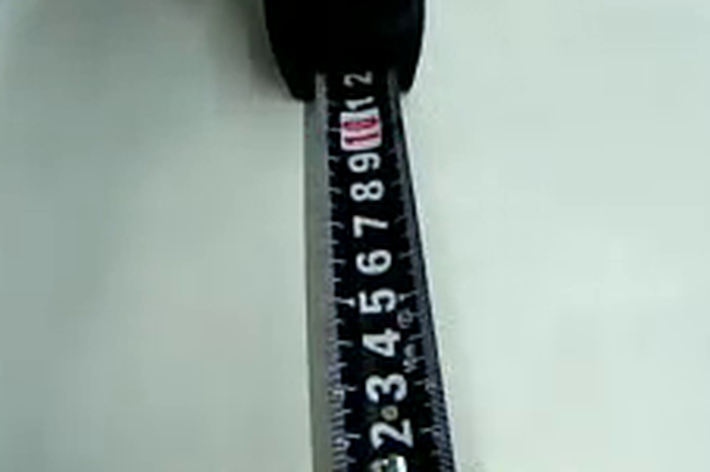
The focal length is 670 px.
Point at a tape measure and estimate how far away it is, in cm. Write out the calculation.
Pixel: (376, 354)
Endpoints: (316, 316), (431, 304)
Apparent size = sqrt((431 - 316)^2 + (316 - 304)^2) = 116 px
Real size: about 2.5 cm
Distance from the camera = focal length * real size / apparent size = 670 * 2.5 / 116 = 14.4 cm
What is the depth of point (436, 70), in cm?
19.9
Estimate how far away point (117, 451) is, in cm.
13.0
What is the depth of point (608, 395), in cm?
13.5
